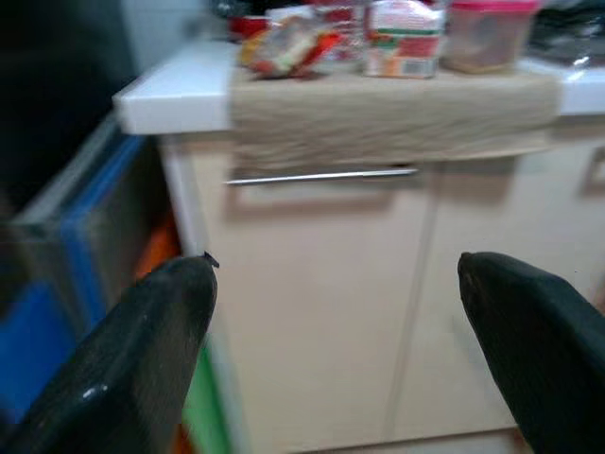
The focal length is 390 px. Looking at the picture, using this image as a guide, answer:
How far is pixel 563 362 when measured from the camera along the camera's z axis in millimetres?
63

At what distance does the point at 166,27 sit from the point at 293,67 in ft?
2.04

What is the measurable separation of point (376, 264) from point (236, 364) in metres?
0.28

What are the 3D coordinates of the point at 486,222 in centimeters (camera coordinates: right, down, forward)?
(22.6, -0.4, 48.1)

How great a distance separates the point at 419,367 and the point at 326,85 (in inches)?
19.47

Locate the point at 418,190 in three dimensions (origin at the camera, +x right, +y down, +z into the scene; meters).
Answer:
(0.130, -0.041, 0.446)

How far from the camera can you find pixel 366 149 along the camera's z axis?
0.39 m

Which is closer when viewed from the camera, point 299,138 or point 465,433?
point 299,138

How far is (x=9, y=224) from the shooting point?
337 mm

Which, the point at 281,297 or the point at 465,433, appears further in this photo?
the point at 465,433

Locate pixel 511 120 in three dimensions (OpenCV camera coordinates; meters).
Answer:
(0.203, -0.104, 0.378)

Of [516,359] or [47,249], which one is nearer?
[516,359]

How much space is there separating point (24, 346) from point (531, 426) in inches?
14.95

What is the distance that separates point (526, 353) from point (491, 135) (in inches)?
14.29

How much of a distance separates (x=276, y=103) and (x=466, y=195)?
0.25 m

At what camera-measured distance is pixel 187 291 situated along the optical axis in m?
0.08

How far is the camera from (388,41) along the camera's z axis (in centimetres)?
36.8

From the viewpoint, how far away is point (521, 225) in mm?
487

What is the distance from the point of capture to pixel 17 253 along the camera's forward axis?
33.5 cm

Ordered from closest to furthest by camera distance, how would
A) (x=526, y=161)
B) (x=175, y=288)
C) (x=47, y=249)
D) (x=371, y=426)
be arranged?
(x=175, y=288) → (x=47, y=249) → (x=526, y=161) → (x=371, y=426)

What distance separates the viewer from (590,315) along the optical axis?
0.212ft

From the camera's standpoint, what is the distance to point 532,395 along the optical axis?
0.07m

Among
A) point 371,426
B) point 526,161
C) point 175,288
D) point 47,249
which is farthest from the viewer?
point 371,426
